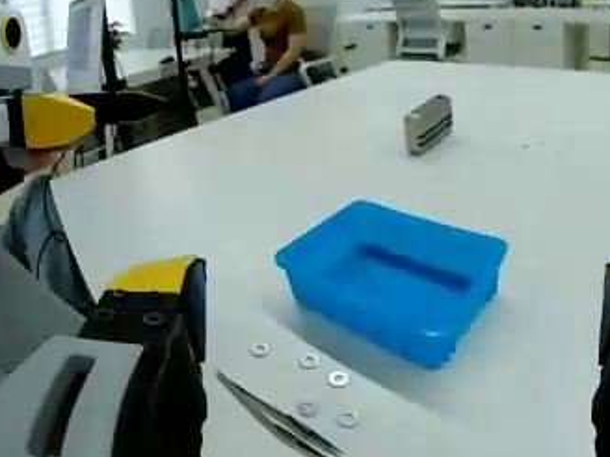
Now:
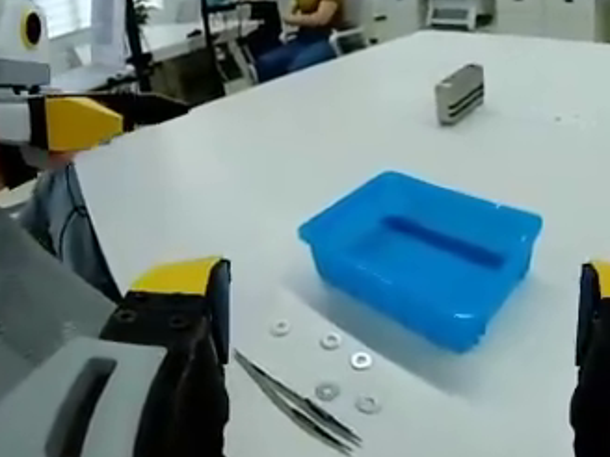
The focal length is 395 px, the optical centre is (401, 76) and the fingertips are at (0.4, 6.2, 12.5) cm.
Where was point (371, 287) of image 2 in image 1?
[345, 309]
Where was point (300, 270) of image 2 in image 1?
[277, 294]
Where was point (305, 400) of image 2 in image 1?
[287, 416]
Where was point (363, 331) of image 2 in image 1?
[339, 351]
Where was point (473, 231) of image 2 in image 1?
[442, 256]
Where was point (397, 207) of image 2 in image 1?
[369, 234]
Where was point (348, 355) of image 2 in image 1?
[326, 374]
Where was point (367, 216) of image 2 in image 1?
[340, 243]
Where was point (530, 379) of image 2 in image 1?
[501, 395]
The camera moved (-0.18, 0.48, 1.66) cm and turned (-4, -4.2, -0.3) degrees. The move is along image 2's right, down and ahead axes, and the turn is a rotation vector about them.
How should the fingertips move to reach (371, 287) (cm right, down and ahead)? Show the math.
Same point in image 1: (345, 309)
Lens distortion: too large to triangulate
Depth by eye: about 25.9 cm
Right of the camera: about -2.2 cm
Down from the camera: about 15.4 cm
From the fingertips = (right, down, depth) - fingertips = (-2.2, 15.4, 25.9) - (0.4, 6.2, 12.5) = (-2.6, 9.2, 13.4) cm
Between the fingers? no
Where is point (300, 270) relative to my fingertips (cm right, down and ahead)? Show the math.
Same point in image 1: (277, 294)
Lens distortion: too large to triangulate
Depth by eye: about 31.9 cm
Right of the camera: about -9.1 cm
Down from the camera: about 17.5 cm
From the fingertips = (right, down, depth) - fingertips = (-9.1, 17.5, 31.9) - (0.4, 6.2, 12.5) = (-9.5, 11.3, 19.4) cm
Between the fingers? no
